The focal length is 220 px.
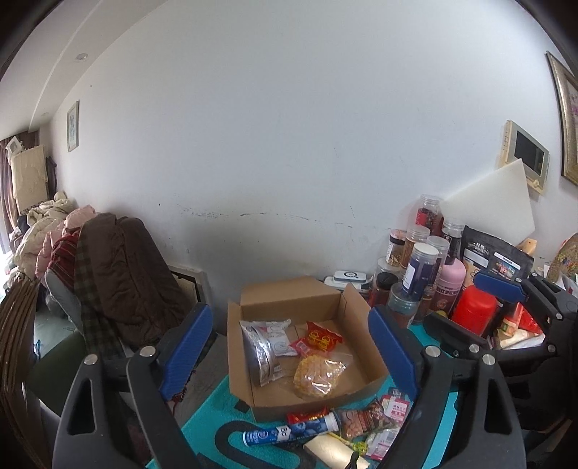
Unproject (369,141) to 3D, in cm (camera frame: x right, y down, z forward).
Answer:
(21.3, -26.9, 51.0)

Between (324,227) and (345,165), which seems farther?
(324,227)

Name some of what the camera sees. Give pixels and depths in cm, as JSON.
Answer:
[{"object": "blue tube", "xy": [289, 432], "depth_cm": 23.9}, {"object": "silver packet", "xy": [262, 355], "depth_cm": 36.4}]

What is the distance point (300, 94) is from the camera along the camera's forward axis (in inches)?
20.10

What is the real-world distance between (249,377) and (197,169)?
26.51 inches

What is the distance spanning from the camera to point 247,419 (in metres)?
0.292

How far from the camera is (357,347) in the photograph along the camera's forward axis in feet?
1.370

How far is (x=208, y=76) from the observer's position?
551 mm

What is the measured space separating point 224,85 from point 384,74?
48.1cm

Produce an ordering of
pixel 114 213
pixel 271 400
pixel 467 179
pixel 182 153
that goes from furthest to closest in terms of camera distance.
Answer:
pixel 114 213
pixel 182 153
pixel 467 179
pixel 271 400

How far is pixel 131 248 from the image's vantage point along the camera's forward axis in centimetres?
63.9

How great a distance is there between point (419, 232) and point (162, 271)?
85.5 cm

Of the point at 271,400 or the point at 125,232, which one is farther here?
the point at 125,232

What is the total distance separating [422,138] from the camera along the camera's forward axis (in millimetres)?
454

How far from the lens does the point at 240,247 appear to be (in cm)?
78.0

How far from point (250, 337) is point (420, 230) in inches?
17.32

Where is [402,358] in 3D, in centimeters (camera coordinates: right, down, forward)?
(4.5, 4.5, 7.0)

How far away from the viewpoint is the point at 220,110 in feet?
1.955
